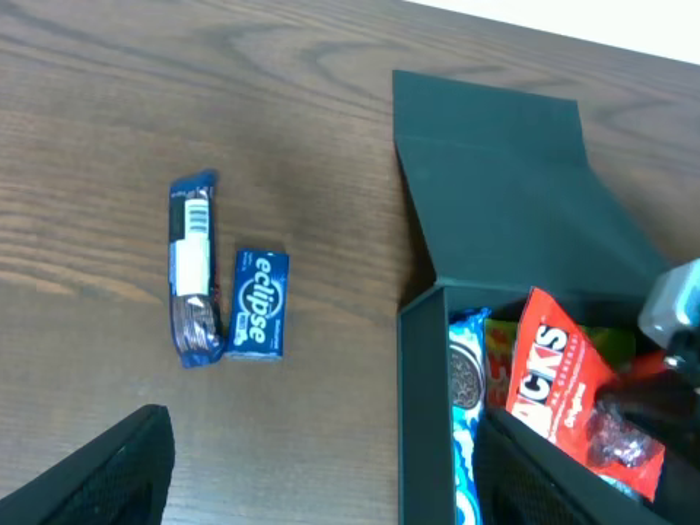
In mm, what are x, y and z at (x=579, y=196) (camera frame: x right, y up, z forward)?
(202, 59, 431)

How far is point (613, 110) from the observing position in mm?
517

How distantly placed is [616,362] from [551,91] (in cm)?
28.7

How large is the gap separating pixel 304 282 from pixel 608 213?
0.885ft

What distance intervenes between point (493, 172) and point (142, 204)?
0.30m

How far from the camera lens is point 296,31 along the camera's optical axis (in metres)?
0.45

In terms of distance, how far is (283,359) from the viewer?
1.137 feet

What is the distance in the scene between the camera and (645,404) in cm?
28.7

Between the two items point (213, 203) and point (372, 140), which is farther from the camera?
point (372, 140)

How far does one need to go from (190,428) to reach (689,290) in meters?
0.29

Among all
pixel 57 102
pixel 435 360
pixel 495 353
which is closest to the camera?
pixel 435 360

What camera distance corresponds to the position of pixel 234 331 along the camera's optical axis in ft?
1.06

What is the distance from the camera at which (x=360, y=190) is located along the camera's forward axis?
41.0 centimetres

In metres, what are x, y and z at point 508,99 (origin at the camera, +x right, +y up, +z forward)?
(0.158, 0.163, 0.485)

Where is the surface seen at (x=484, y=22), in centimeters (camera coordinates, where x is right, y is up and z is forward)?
(14.4, 25.7, 51.5)

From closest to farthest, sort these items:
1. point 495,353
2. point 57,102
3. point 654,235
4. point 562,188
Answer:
1. point 495,353
2. point 57,102
3. point 562,188
4. point 654,235

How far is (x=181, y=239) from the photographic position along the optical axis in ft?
1.08

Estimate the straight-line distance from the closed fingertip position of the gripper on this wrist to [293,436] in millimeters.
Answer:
255

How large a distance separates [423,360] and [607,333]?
0.524 ft

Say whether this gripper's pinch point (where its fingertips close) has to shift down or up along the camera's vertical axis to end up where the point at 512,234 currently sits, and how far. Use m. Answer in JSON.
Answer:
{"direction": "up", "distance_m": 0.055}

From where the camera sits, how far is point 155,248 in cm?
34.9

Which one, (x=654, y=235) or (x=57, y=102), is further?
(x=654, y=235)

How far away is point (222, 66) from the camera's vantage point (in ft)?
1.37

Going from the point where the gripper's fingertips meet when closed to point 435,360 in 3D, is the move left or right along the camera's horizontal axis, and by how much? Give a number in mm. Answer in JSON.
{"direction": "right", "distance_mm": 61}

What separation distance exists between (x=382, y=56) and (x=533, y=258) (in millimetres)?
252

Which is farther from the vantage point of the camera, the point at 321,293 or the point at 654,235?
the point at 654,235

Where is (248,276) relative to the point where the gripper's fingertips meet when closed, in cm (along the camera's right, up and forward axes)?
(-6.6, 2.4, 24.2)
